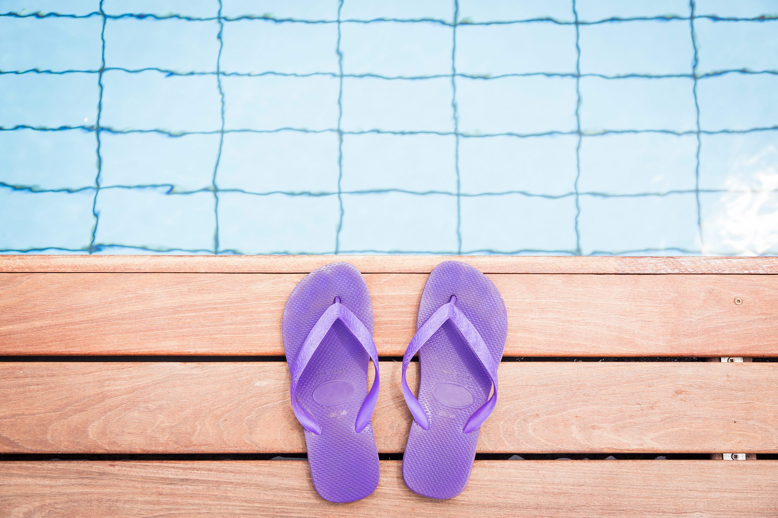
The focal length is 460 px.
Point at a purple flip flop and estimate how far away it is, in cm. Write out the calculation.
Location: (333, 379)
Opposite edges: (324, 267), (345, 500)
Size in pixels = √((345 − 324)² + (500 − 267)²) = 234 px
True size ≈ 25.1 cm
Distance = focal length × true size / size in pixels = 460 × 25.1 / 234 = 49.3 cm
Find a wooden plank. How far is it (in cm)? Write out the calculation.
Location: (734, 416)
Opposite edges: (727, 356), (732, 459)
Size in pixels = √((732 − 727)² + (459 − 356)²) = 103 px
True size ≈ 11.2 cm
Distance = focal length × true size / size in pixels = 460 × 11.2 / 103 = 50.0 cm
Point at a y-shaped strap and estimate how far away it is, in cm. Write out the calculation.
Location: (474, 345)
Opposite edges: (452, 295), (463, 432)
Size in pixels = √((463 − 452)² + (432 − 295)²) = 137 px
True size ≈ 14.0 cm
Distance = focal length × true size / size in pixels = 460 × 14.0 / 137 = 47.0 cm
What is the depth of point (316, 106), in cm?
65.0
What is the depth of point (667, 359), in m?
0.523
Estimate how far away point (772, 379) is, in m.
0.505
